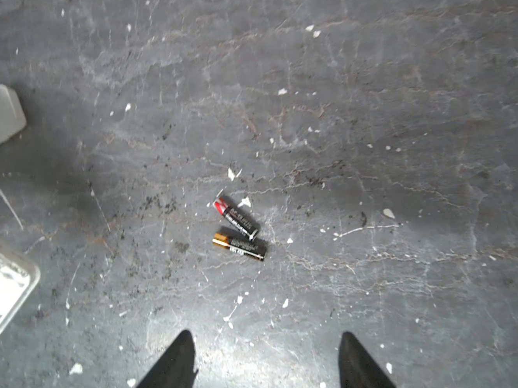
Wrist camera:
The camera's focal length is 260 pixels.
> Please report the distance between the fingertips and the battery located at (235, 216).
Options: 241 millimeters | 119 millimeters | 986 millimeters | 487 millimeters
119 millimeters
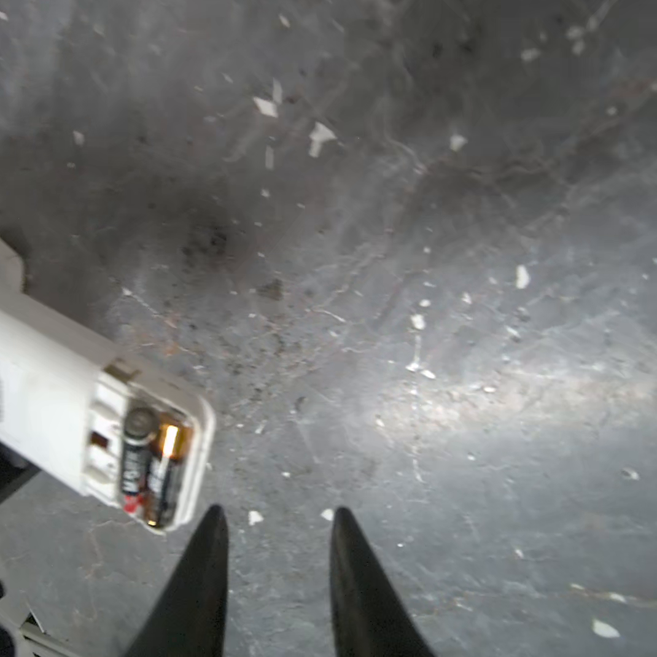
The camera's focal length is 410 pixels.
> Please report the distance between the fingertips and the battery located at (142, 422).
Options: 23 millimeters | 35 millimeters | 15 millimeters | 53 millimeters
53 millimeters
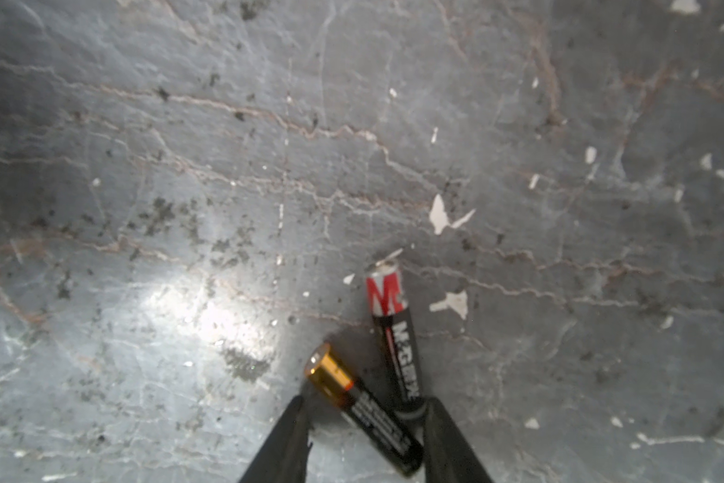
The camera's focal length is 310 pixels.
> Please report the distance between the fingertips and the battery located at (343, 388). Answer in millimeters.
12 millimeters
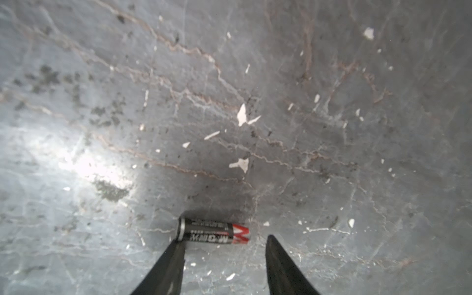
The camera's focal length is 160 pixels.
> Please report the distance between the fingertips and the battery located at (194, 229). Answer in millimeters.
19 millimeters
